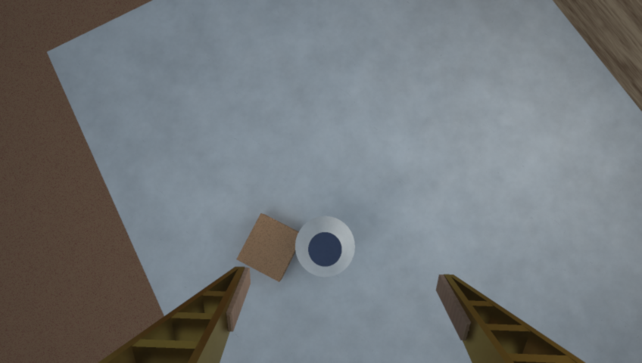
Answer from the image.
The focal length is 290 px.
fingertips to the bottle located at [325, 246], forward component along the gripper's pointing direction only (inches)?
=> Approximately 5.6 inches.
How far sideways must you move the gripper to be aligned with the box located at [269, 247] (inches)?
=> From here, 3.3 inches to the left.
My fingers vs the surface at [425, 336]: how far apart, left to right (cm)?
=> About 13.6 centimetres to the right, I think.
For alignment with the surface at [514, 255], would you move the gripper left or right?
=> Right, no doubt.
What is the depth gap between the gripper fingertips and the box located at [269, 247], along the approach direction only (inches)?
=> About 10.7 inches.
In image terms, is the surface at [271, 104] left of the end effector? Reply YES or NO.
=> YES
